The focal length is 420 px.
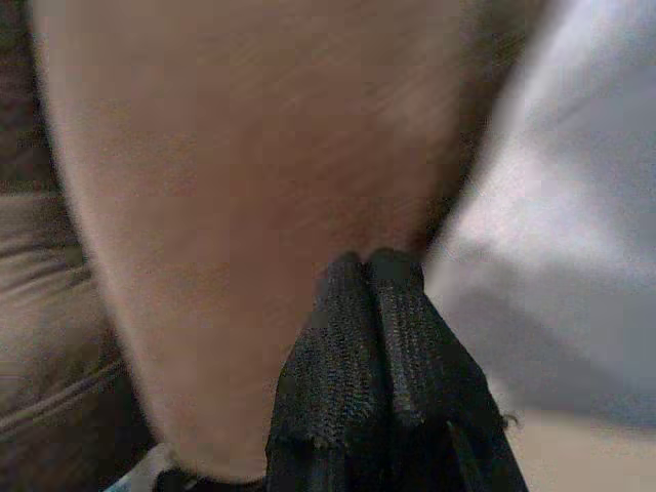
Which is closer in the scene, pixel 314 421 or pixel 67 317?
pixel 314 421

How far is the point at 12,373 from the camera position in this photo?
0.995ft

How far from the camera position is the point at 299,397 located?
0.06m

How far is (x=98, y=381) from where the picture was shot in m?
0.33

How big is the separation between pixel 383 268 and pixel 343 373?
0.090 feet

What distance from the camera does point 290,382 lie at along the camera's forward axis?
6.5 cm

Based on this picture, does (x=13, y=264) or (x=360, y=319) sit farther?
(x=13, y=264)

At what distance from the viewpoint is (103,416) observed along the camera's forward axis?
325mm

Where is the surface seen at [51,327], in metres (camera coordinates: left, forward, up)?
(0.235, 0.342, -0.063)

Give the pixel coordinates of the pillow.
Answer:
[574, 257]

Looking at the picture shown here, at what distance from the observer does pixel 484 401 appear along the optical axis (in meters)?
0.06

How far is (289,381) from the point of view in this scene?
65 mm

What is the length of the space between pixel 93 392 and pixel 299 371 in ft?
1.09

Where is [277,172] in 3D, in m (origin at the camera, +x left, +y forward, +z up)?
(0.017, 0.124, 0.023)

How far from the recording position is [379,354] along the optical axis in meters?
0.07

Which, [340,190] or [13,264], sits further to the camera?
[13,264]
